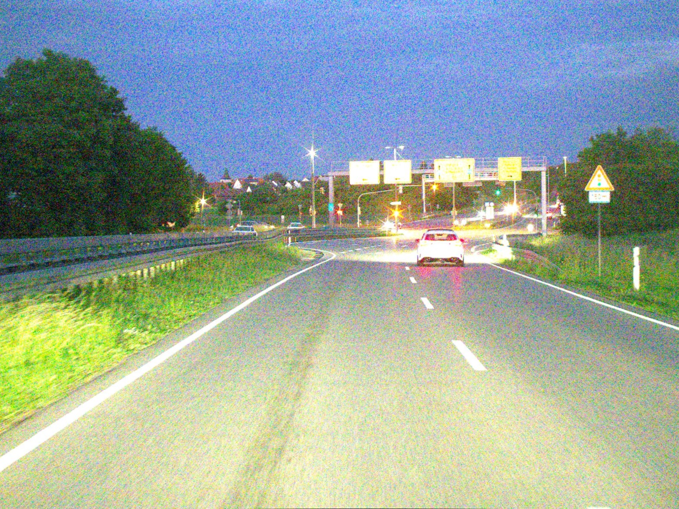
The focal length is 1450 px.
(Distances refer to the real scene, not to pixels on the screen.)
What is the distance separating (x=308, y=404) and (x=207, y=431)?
180 cm

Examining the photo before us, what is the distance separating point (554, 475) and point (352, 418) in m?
2.89

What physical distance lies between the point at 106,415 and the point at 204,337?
784 centimetres

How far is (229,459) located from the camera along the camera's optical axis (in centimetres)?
960

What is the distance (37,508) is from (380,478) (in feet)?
6.92

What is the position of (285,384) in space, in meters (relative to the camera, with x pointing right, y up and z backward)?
(-0.52, -1.25, -14.13)

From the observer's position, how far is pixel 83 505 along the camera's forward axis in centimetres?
802

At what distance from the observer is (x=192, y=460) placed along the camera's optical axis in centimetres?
941

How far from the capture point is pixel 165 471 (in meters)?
9.10

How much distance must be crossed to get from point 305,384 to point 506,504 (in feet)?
20.4

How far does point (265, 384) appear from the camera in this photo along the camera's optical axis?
1407 cm

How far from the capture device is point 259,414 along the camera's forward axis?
38.8 feet

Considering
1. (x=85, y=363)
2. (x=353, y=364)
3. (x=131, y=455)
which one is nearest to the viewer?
(x=131, y=455)

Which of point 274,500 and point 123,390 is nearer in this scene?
point 274,500

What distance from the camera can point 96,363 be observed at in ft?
49.0

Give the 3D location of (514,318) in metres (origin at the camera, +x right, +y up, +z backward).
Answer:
(2.95, -1.07, -24.43)

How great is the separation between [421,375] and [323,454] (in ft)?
17.3

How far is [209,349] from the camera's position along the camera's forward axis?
18.0 metres

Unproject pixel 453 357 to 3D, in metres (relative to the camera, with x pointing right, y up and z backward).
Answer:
(1.34, -1.20, -17.09)

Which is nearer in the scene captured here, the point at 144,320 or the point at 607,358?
the point at 607,358

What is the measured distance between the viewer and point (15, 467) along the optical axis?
9196 mm

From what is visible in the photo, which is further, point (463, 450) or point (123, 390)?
point (123, 390)

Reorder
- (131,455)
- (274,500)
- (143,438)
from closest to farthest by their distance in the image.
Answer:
(274,500), (131,455), (143,438)
